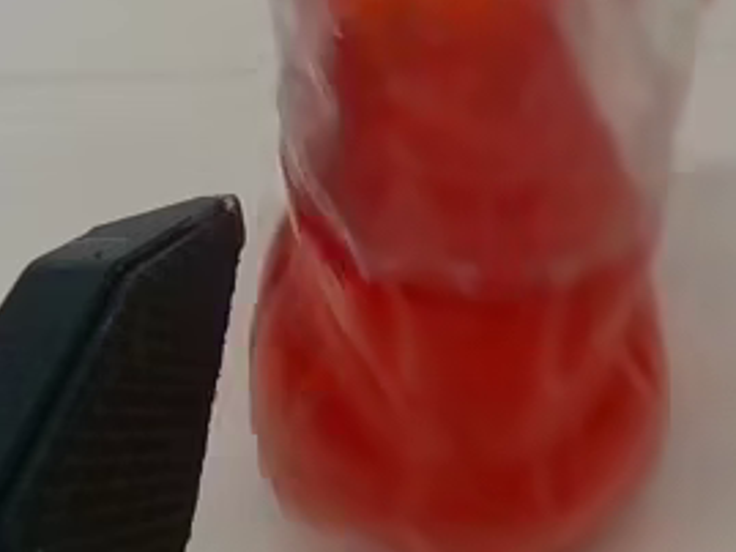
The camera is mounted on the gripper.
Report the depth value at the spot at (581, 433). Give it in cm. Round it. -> 14 cm.
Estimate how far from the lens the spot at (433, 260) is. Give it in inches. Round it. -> 5 in.
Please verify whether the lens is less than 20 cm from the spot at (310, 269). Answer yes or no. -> Yes.
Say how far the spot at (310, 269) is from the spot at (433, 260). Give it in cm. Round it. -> 2 cm.
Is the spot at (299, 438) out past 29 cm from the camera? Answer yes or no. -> No.
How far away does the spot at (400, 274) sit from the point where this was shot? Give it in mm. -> 127 mm.
